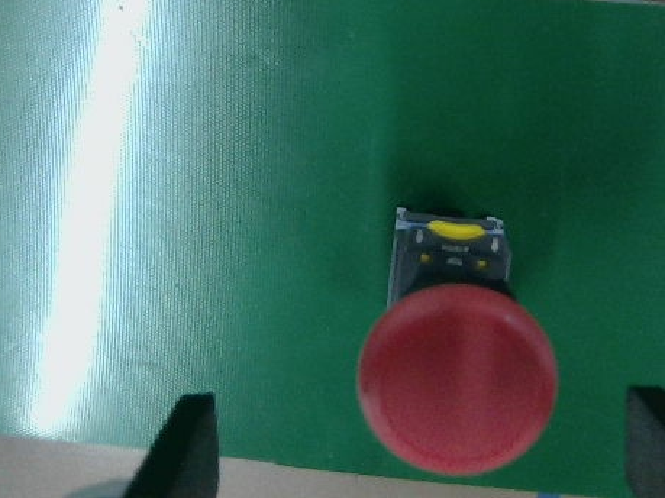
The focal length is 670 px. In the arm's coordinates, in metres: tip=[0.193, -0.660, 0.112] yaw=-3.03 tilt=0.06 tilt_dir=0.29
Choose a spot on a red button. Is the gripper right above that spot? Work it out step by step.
Red button: at (458, 365)
Spot straight below the gripper: (416, 404)
Offset right in the image ≈ 0.010 m
Offset up in the image ≈ 0.011 m
Image right, in the arm's axes = (cos(yaw), sin(yaw)) = (cos(-3.03), sin(-3.03)) = (-0.994, -0.111)
Image up, in the arm's axes = (-sin(yaw), cos(yaw)) = (0.111, -0.994)
Move = offset right × image right + offset up × image up = 0.010 × (-0.994, -0.111) + 0.011 × (0.111, -0.994) = (-0.009, -0.012) m
Goal = tip + move = (0.193, -0.660) + (-0.009, -0.012) = (0.184, -0.672) m
Distance to move = √((-0.009)² + (-0.012)²) = 0.015 m
Lined up (within 0.02 m)? 0.015 < 0.02, so yes
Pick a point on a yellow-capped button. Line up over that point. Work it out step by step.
Yellow-capped button: at (452, 230)
Spot straight below the gripper: (416, 404)
Offset right in the image ≈ 0.010 m
Offset up in the image ≈ 0.036 m
Image right, in the arm's axes = (cos(yaw), sin(yaw)) = (cos(-3.03), sin(-3.03)) = (-0.994, -0.111)
Image up, in the arm's axes = (-sin(yaw), cos(yaw)) = (0.111, -0.994)
Move = offset right × image right + offset up × image up = 0.010 × (-0.994, -0.111) + 0.036 × (0.111, -0.994) = (-0.006, -0.037) m
Goal = tip + move = (0.193, -0.660) + (-0.006, -0.037) = (0.187, -0.697) m
Distance to move = √((-0.006)² + (-0.037)²) = 0.037 m
Lined up before moving (within 0.02 m)? 0.037 ≥ 0.02, so no
